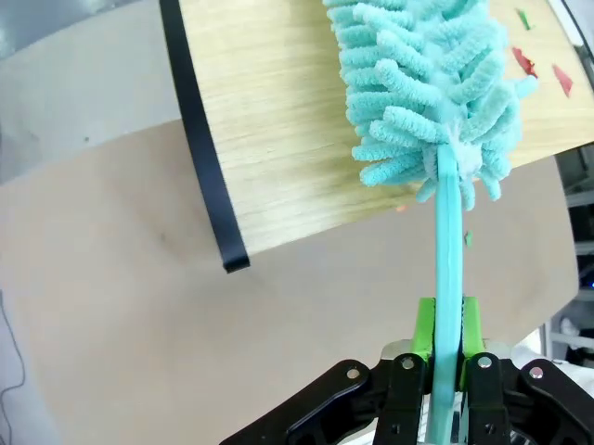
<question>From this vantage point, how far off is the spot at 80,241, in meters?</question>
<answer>0.383 m</answer>
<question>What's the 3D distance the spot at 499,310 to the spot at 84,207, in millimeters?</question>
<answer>754 mm</answer>
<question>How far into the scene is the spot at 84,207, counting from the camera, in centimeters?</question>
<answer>39.0 cm</answer>
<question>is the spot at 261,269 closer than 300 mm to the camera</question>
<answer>Nope</answer>
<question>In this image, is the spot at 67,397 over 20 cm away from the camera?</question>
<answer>Yep</answer>
